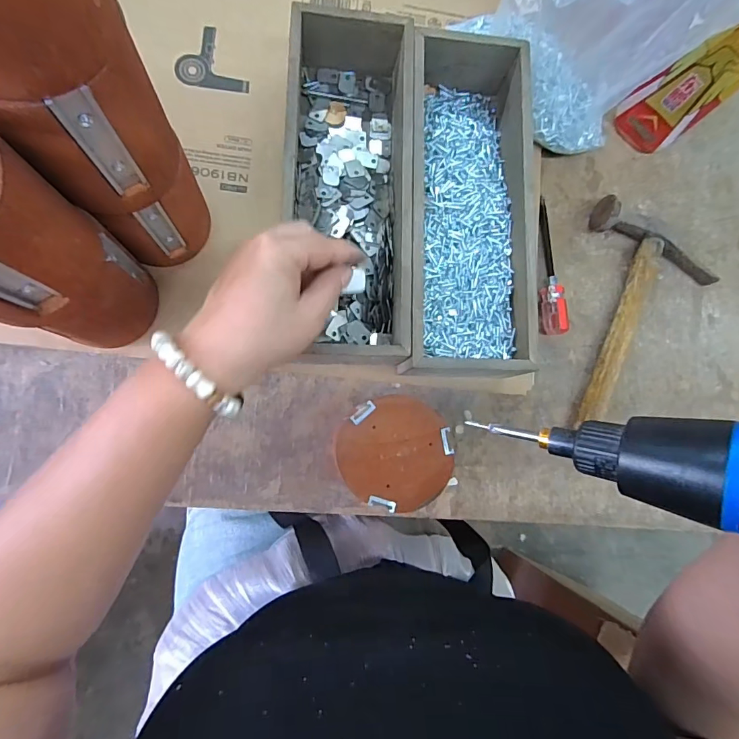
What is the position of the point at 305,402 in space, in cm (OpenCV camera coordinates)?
(-5.6, 2.9, 38.9)

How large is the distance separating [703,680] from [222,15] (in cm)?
59.9

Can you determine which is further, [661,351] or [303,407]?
[661,351]

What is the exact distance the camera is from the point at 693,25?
0.310 meters

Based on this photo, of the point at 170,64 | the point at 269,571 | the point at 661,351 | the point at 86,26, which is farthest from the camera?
the point at 661,351

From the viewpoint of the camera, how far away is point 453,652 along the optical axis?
20.2cm

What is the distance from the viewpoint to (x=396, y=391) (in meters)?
0.401

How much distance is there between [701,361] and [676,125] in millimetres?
227

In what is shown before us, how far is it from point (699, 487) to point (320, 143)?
0.375 meters

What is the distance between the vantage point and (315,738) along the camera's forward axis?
0.548 ft

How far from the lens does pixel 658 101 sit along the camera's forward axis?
40.9cm

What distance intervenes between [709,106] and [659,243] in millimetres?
119

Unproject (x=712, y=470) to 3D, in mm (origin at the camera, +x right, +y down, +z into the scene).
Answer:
(117, 34, 150)

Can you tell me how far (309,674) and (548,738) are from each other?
9.7 cm

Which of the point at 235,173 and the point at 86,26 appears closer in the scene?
the point at 86,26

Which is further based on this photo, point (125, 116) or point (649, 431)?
point (125, 116)

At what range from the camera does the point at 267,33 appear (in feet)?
1.347

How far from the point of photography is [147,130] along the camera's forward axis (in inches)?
9.45

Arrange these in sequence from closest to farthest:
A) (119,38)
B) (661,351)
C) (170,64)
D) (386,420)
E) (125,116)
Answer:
(119,38) → (125,116) → (386,420) → (170,64) → (661,351)

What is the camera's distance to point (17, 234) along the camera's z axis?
0.188 meters

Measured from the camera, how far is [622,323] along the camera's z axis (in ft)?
1.369

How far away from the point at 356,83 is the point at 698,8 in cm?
26.1

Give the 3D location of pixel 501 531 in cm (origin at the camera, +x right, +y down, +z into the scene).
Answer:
(32.7, 40.1, 109.2)
